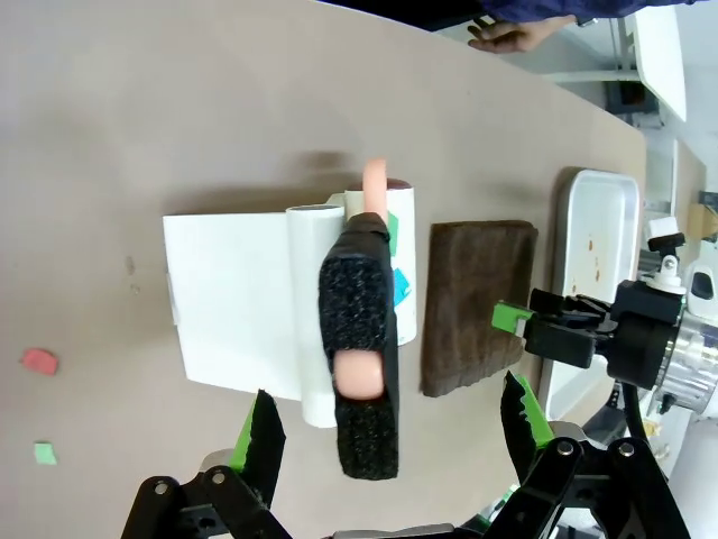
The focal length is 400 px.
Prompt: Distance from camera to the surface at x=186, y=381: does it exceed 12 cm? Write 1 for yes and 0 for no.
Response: 1

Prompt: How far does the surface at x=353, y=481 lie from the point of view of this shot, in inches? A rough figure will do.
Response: The distance from the camera to the surface at x=353, y=481 is 14 in.

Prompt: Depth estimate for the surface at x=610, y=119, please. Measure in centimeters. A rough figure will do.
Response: Seen from the camera, the surface at x=610, y=119 lies at a depth of 56 cm.

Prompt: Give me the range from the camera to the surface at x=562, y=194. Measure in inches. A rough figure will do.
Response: From the lens, the surface at x=562, y=194 is about 18 in away.

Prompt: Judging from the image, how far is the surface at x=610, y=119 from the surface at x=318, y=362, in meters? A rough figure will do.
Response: The direct distance between the surface at x=610, y=119 and the surface at x=318, y=362 works out to 0.66 m.

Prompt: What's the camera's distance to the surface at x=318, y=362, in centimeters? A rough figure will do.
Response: From the lens, the surface at x=318, y=362 is about 19 cm away.

